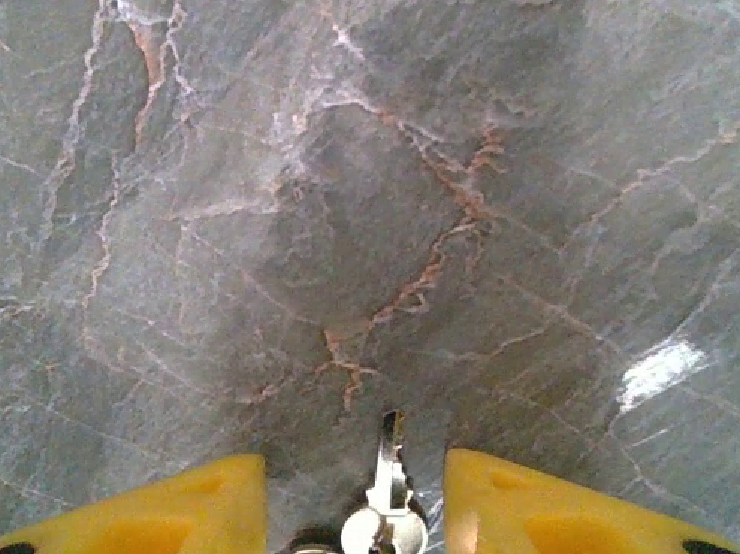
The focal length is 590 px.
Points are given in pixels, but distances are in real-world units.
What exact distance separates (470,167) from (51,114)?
0.062 metres

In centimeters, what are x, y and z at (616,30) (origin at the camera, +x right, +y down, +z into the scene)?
(3.0, -3.0, 7.1)

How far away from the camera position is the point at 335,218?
8.3 centimetres

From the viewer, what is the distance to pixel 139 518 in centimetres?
7.2

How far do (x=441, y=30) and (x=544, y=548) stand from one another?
0.067 m

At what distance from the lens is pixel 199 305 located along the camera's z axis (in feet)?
0.297

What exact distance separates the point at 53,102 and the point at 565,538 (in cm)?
9.3

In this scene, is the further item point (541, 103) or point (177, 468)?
point (177, 468)

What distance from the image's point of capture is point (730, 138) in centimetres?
7.3

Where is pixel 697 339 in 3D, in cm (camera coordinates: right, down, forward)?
(4.5, 0.9, 8.1)

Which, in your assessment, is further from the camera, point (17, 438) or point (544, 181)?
point (17, 438)

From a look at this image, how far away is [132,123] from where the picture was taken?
83 millimetres

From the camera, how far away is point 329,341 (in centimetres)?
8.9

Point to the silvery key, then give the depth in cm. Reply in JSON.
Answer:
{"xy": [386, 481], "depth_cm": 9.4}

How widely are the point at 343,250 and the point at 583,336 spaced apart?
0.036 m

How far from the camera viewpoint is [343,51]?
76 mm

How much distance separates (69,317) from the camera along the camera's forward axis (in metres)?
0.095
